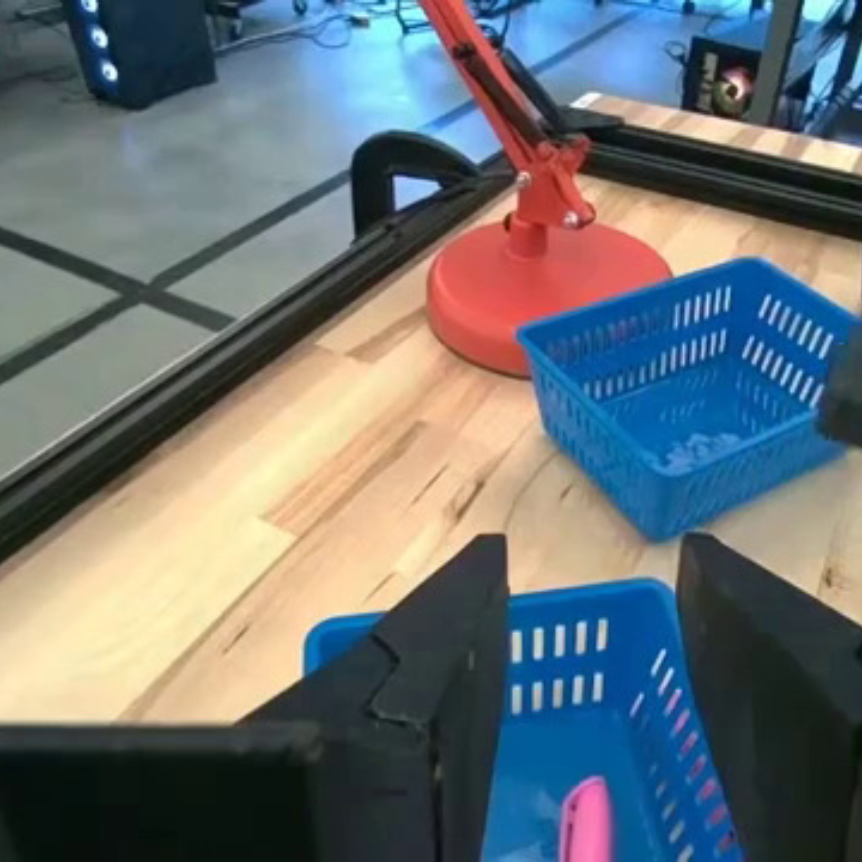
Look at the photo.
Which way is the blue tray at pixel column 678, row 369 from the gripper, left or right? Tell me briefly.
=> I'm going with right.
Tell the distance of the fingers tips to the pink marker. Tell me briefly.
=> The pink marker is 15.7 cm away.
How far does the hand have to reach forward to get level with the blue tray at pixel column 678, row 369? Tell me briefly.
=> It's 30.8 cm.
